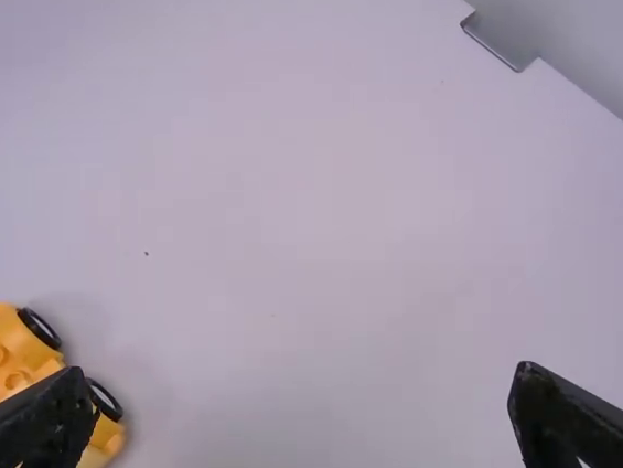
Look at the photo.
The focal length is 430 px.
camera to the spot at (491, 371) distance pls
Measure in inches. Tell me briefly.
Roughly 9.8 in from the viewpoint.
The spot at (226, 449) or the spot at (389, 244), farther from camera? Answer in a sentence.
The farther one is the spot at (389, 244).
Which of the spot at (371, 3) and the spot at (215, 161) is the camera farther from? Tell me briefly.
Looks like the spot at (371, 3).
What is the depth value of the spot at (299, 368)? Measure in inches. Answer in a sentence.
It's 9.2 in away.
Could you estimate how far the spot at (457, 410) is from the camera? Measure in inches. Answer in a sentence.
It's about 9.4 in away.
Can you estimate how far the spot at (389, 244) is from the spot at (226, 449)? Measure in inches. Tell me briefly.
Estimated: 5.8 in.
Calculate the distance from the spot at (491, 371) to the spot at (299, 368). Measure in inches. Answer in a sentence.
It's about 4.3 in.
